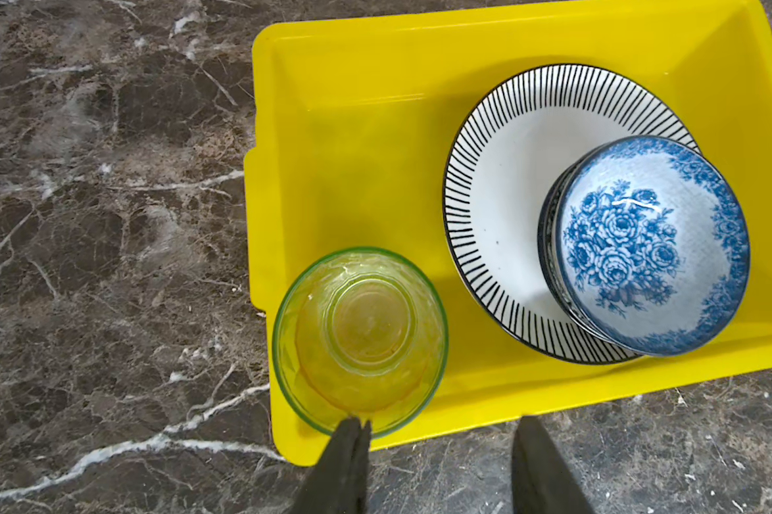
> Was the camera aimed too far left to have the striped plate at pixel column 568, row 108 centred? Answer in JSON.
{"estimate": "yes"}
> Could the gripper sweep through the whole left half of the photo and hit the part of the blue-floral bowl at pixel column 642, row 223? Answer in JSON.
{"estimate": "no"}
